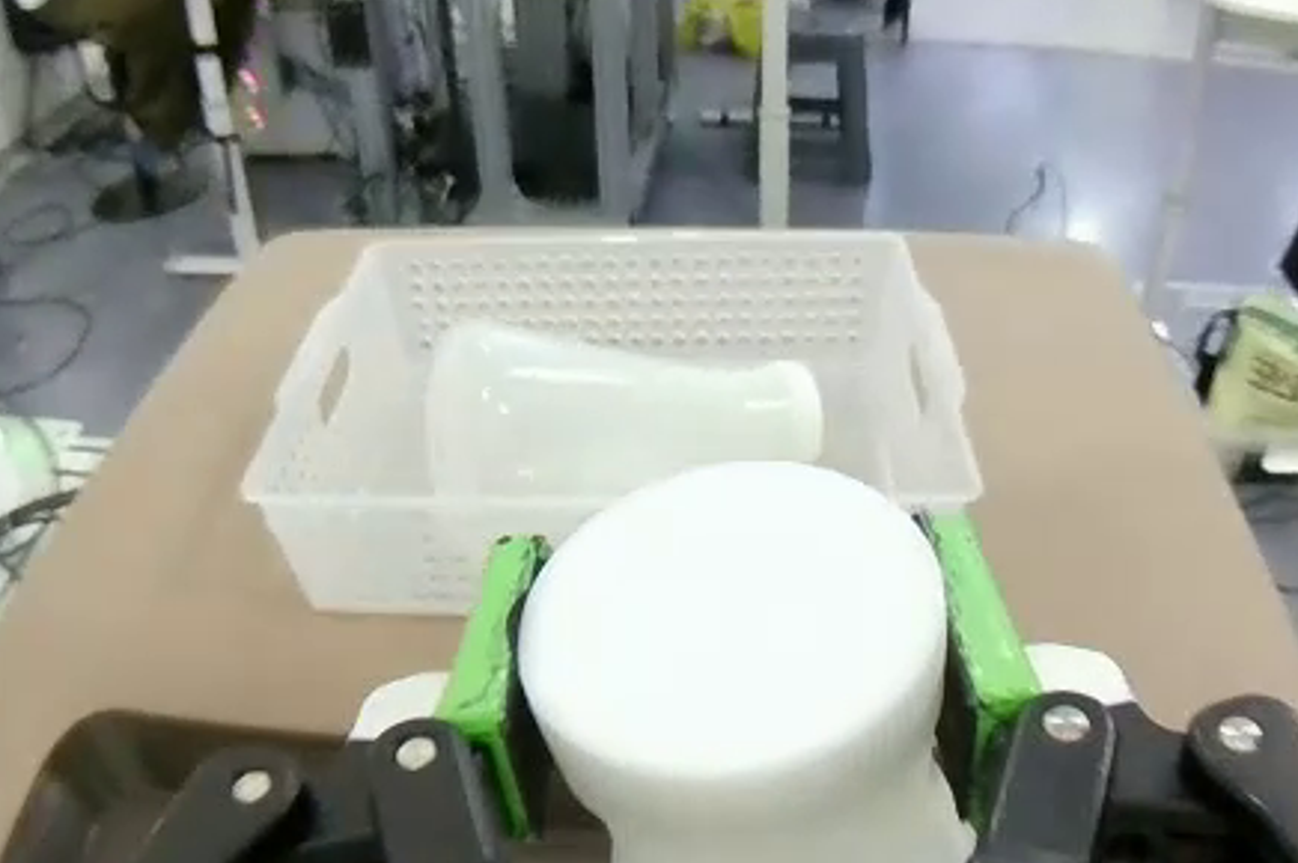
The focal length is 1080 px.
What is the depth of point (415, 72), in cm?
245.0
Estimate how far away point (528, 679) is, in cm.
12.2
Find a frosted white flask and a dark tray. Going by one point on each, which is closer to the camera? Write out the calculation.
Frosted white flask: at (736, 629), depth ~ 12.4 cm
Dark tray: at (114, 772), depth ~ 34.4 cm
Compare the depths: 12.4 < 34.4
Closer: frosted white flask
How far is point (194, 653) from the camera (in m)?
0.41
